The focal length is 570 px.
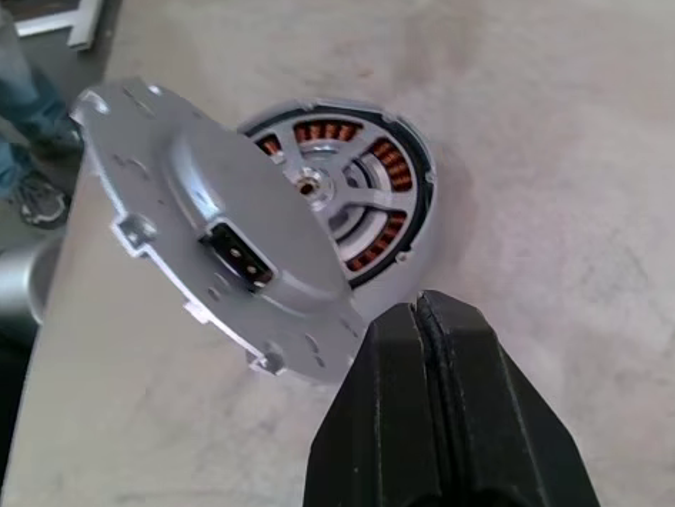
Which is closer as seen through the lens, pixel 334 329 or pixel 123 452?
pixel 334 329

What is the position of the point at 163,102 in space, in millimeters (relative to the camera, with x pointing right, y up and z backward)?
(-44, 38, -146)

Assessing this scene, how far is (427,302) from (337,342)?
51 millimetres

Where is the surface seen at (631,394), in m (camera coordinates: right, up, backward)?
(0.098, -0.047, -0.180)

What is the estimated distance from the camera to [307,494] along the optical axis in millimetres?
62

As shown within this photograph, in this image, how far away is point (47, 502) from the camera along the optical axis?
0.203m

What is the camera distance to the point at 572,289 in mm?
204

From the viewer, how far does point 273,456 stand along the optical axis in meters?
0.196

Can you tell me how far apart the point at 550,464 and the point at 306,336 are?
3.13 inches

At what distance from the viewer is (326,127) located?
0.232m

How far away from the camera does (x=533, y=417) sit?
6.5cm

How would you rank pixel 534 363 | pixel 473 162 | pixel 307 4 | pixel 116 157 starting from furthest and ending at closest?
1. pixel 307 4
2. pixel 473 162
3. pixel 534 363
4. pixel 116 157

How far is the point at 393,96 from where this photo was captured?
27.2cm

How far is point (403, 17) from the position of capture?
0.979 feet

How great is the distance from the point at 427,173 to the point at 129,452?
151 mm

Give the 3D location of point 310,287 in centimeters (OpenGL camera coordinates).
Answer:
(-0.6, -0.8, -13.7)

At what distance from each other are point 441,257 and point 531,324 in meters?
0.044

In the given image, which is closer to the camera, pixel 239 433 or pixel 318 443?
pixel 318 443

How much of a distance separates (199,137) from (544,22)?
0.209 metres

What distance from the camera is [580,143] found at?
9.33 inches

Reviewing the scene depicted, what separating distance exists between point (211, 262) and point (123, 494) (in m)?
0.123

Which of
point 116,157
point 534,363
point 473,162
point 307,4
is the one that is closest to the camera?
point 116,157

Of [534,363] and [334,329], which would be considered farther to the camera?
[534,363]
